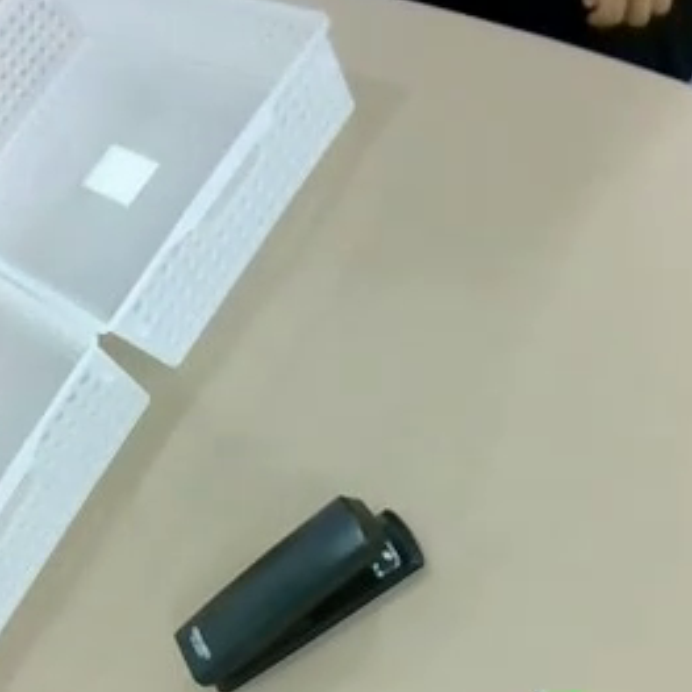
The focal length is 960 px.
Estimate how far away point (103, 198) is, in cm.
61.3
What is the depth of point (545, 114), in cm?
49.1
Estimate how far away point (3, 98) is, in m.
0.666
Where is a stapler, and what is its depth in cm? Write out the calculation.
Position in the image: (301, 593)
Edges: (185, 661), (398, 521)
Apparent size = √((398 − 185)² + (661 − 521)²) = 255 px
True size ≈ 11.9 cm
Depth = focal length × true size ÷ apparent size = 960 × 11.9 ÷ 255 = 44.8 cm
